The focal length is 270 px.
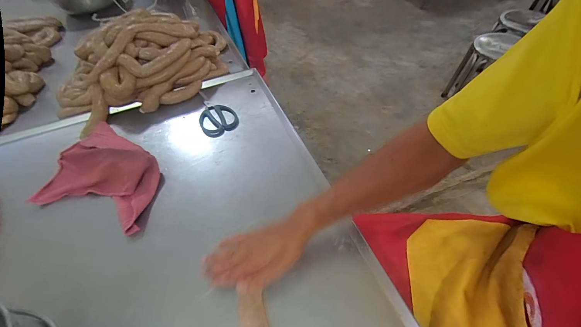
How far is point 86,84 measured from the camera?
2.289ft

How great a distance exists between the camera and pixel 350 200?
1.279 feet

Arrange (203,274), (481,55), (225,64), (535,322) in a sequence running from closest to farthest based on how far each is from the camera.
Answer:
(535,322) < (203,274) < (225,64) < (481,55)

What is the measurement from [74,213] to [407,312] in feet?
2.120

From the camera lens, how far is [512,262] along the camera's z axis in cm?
37.4

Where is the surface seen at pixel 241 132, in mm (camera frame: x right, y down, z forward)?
(-121, -77, 667)

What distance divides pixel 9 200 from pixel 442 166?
0.810 m

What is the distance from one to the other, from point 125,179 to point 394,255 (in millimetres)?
538

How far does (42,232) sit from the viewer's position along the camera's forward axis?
527 millimetres

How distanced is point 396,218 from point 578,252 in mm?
271

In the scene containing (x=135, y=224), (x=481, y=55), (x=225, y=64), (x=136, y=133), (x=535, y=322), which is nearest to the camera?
(x=535, y=322)

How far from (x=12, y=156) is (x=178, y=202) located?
1.482 ft

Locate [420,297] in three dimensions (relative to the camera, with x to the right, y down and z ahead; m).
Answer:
(0.207, 0.213, 0.428)

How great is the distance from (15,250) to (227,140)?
17.90 inches

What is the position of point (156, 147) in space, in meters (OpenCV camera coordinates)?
(-0.322, -0.039, 0.644)

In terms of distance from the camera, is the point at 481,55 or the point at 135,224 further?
the point at 481,55

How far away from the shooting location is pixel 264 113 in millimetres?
709

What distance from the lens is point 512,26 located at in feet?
5.025

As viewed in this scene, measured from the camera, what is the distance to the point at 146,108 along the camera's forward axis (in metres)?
0.723

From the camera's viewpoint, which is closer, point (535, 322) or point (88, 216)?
point (535, 322)

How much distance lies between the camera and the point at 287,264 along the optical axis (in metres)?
0.395

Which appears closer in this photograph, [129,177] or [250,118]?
[129,177]

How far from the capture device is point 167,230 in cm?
52.2
